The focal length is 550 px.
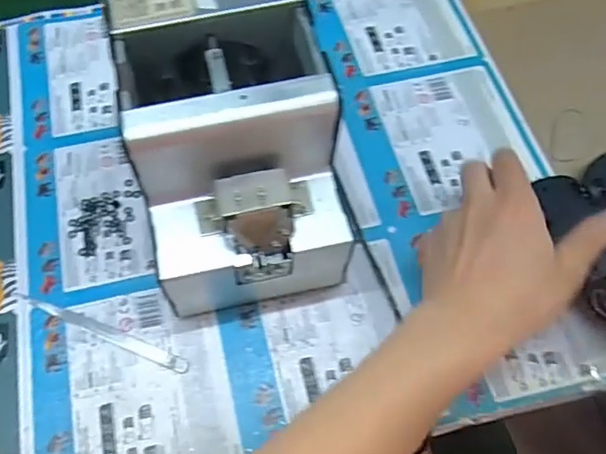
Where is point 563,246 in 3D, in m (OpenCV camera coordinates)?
(0.162, 0.012, 0.362)

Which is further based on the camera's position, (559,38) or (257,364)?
(559,38)

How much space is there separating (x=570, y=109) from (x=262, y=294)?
329 millimetres

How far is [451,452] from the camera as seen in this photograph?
3.404 ft

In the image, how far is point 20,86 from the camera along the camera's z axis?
485 mm

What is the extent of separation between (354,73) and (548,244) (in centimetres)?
23.8

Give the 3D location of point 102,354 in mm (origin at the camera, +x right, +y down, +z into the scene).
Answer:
(-144, 92, 385)

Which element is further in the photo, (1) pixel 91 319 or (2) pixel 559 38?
(2) pixel 559 38

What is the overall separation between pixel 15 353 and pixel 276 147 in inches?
9.39

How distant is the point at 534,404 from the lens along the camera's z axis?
0.396m

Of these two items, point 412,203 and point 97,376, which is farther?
point 412,203

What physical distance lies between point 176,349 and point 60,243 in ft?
0.422

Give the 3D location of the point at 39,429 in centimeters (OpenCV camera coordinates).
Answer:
(-17.8, 13.7, 35.9)

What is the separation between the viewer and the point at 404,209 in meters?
0.451

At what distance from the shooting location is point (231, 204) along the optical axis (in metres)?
0.326

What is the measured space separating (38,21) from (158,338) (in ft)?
1.132

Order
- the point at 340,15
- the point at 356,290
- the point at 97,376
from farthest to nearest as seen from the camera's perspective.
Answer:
the point at 340,15, the point at 356,290, the point at 97,376

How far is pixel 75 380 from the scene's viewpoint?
1.230 feet

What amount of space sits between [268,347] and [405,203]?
160mm

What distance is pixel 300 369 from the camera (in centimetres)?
38.8

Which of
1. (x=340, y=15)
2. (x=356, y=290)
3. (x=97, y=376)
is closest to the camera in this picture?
(x=97, y=376)

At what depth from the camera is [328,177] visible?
0.362 metres

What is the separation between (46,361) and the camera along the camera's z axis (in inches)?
14.95
